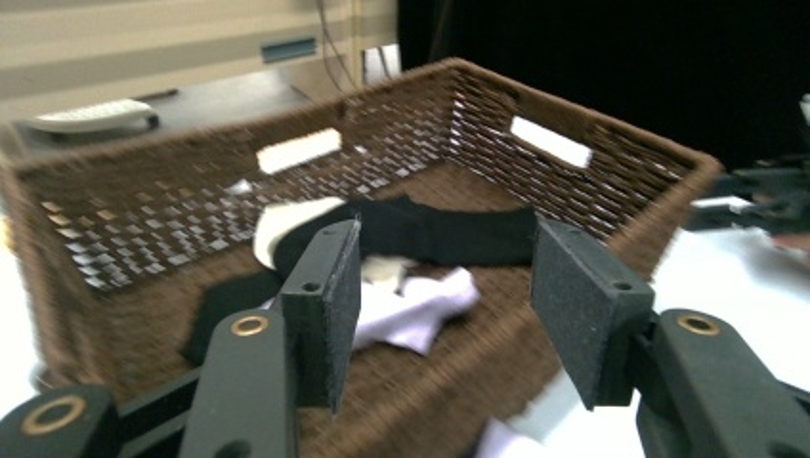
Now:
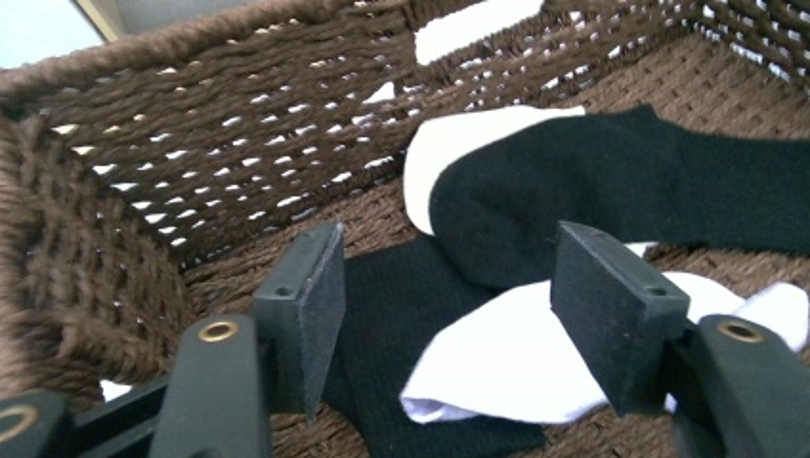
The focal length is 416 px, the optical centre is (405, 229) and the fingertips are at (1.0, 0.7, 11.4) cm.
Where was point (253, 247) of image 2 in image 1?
[149, 287]
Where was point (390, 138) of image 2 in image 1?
[245, 213]
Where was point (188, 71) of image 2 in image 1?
[121, 166]
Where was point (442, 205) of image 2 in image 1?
[281, 252]
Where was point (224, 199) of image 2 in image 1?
[131, 249]
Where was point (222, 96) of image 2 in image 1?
[138, 180]
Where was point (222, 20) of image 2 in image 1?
[145, 141]
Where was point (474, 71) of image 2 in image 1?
[299, 176]
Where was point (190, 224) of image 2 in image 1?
[104, 266]
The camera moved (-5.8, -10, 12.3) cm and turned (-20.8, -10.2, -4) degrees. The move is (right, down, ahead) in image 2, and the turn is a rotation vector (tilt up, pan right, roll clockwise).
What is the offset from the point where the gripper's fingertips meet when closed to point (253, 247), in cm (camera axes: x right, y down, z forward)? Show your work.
Same point in image 1: (149, 287)
Lens distortion: small
Corrected for the turn = (149, 287) rotated by (20.8, 10.2, 4) degrees = (240, 121)
Shift in y = 121 - 247 = -126 px
Pixels from centre = 121 - 229 = -108 px
Depth = (focal length * move down - pixels from centre * move ahead) / shift = (416 * (-10) - (-108) * 12.3) / (-126) = (-4160 - (-1328.4)) / (-126) = -2831.6 / (-126) = 22.5 cm
Right of the camera = (x - centre x) * depth / focal length = (253 - 405) * 22.5 / 416 = -8.2 cm
Down from the camera = (y - centre y) * depth / focal length = (247 - 229) * 22.5 / 416 = 1.0 cm
Offset = (right, down, depth) - fingertips = (-8.2, 1.0, 22.5) - (1.0, 0.7, 11.4) = (-9.2, 0.3, 11.1) cm
If I closed now, would that point be between the fingertips? no
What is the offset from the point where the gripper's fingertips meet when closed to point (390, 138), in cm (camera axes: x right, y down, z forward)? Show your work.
Same point in image 1: (245, 213)
Lens distortion: small
Corrected for the turn = (245, 213) rotated by (20.8, 10.2, 4) degrees = (323, 48)
Shift in y = 48 - 138 = -90 px
Pixels from centre = 48 - 229 = -181 px
Depth = (focal length * move down - pixels from centre * move ahead) / shift = (416 * (-10) - (-181) * 12.3) / (-90) = (-4160 - (-2226.3)) / (-90) = -1933.7 / (-90) = 21.5 cm
Right of the camera = (x - centre x) * depth / focal length = (390 - 405) * 21.5 / 416 = -0.8 cm
Down from the camera = (y - centre y) * depth / focal length = (138 - 229) * 21.5 / 416 = -4.7 cm
Offset = (right, down, depth) - fingertips = (-0.8, -4.7, 21.5) - (1.0, 0.7, 11.4) = (-1.8, -5.4, 10.1) cm
If I closed now, would that point be between the fingertips? no
